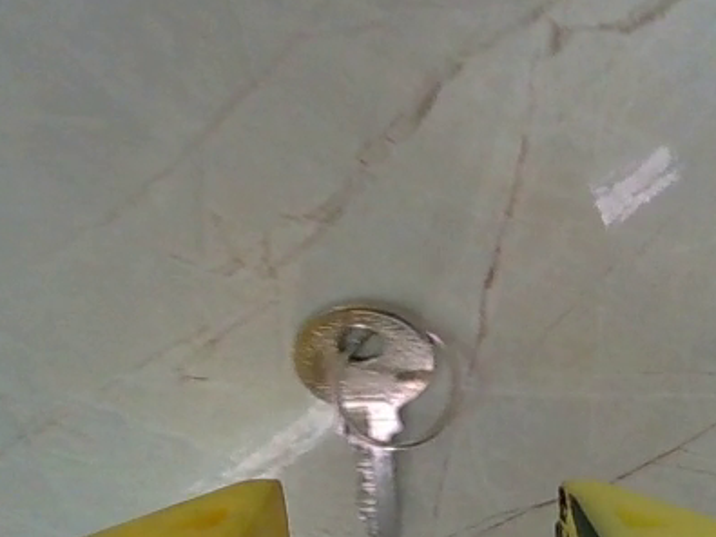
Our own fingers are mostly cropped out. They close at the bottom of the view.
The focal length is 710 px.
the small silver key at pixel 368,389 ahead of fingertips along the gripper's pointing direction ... 0.7 in
